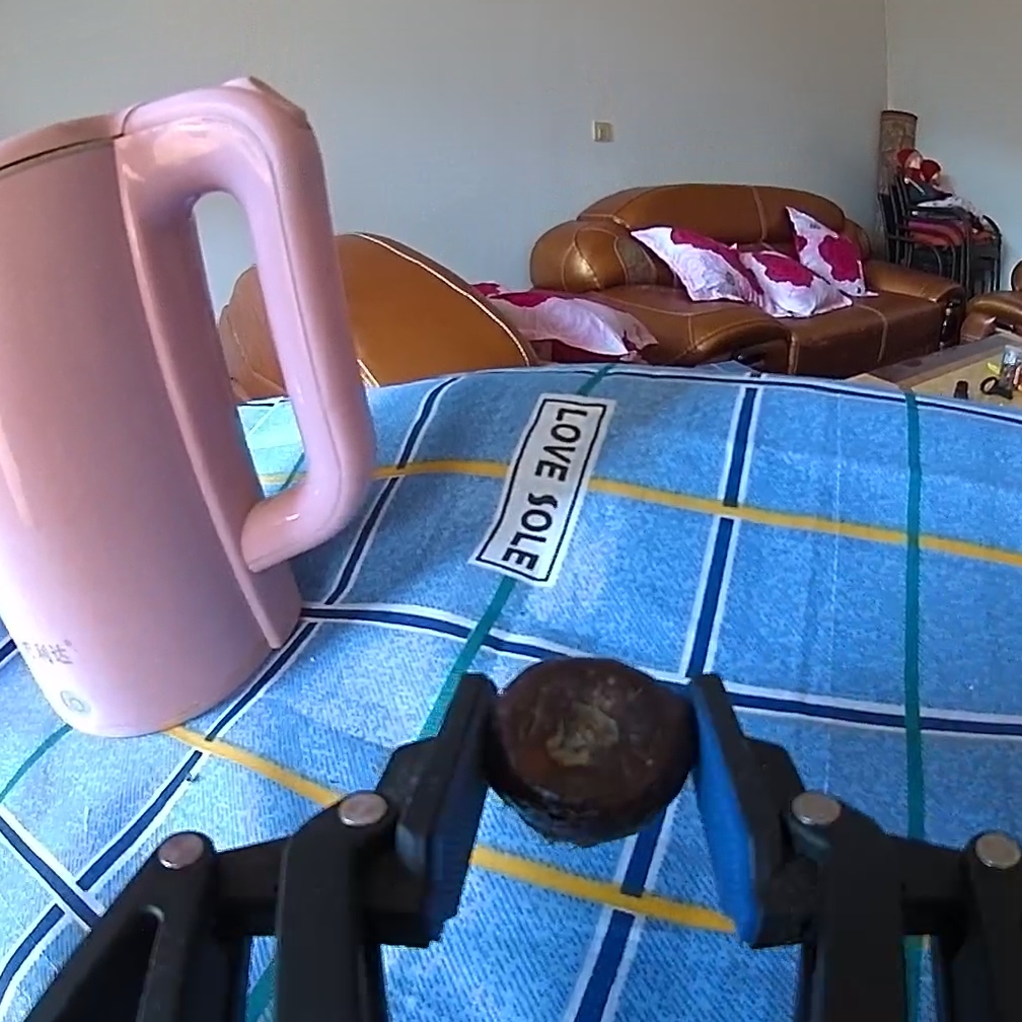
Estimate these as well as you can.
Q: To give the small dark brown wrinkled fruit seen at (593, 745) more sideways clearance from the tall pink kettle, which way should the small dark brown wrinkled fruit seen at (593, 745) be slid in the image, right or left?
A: right
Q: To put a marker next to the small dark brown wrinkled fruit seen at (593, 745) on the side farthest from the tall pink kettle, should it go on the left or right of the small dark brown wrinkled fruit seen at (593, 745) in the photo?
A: right
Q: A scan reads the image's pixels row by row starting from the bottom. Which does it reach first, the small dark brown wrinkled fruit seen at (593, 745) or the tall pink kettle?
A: the small dark brown wrinkled fruit
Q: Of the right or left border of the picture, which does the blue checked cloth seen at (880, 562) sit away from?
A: left
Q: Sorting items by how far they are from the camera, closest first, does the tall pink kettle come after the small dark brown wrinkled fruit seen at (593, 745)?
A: yes
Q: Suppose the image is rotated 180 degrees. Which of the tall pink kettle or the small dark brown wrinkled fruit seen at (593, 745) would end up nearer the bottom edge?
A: the tall pink kettle
